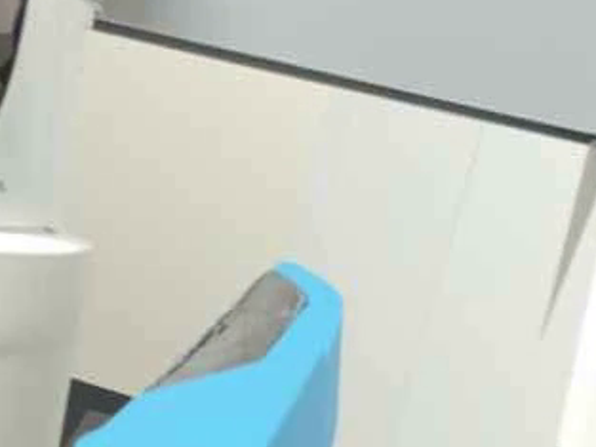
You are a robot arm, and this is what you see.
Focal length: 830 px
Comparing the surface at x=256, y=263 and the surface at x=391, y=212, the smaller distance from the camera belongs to the surface at x=391, y=212.
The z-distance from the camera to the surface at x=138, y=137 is 41.1 inches.
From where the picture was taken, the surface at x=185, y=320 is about 42.5 inches away.
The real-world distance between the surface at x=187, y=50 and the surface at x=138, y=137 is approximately 34.2 inches.
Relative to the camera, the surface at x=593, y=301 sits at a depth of 6.9 inches.
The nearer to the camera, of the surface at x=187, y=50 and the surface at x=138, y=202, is the surface at x=187, y=50.
